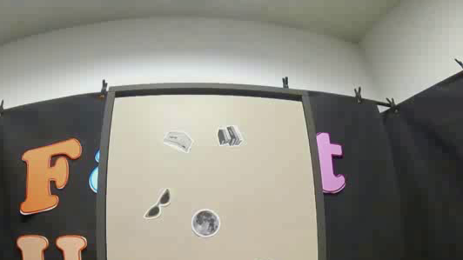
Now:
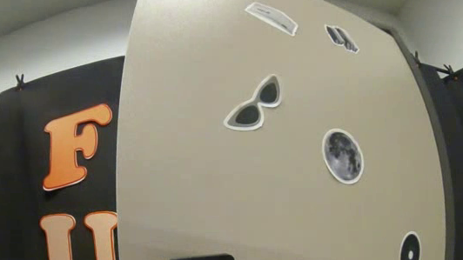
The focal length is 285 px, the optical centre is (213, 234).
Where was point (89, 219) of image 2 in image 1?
[60, 241]
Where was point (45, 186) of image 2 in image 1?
[22, 210]
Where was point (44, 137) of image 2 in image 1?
[21, 165]
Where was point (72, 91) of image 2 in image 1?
[47, 123]
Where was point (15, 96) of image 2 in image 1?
out of view
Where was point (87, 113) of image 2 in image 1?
[59, 146]
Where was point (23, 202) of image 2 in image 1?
[0, 221]
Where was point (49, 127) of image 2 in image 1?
[25, 156]
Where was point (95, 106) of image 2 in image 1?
[67, 140]
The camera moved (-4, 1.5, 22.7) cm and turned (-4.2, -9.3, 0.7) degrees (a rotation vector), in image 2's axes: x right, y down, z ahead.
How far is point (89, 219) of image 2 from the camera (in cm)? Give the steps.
In image 1: (60, 241)
Lens distortion: too large to triangulate
Estimated depth ≈ 80.6 cm
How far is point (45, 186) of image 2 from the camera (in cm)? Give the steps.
In image 1: (22, 210)
Lens distortion: too large to triangulate
Estimated depth ≈ 83.4 cm
